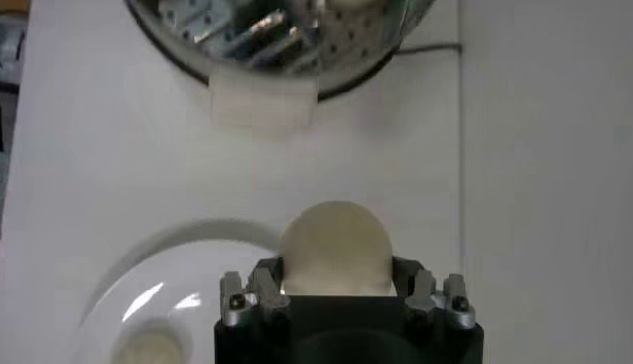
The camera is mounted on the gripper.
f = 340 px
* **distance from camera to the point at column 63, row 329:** 398mm
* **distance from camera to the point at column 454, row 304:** 152mm
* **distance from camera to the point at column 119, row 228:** 419mm
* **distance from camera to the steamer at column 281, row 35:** 332mm
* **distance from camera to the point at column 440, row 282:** 485mm
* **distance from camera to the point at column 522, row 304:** 384mm
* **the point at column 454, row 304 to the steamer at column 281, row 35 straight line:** 286mm
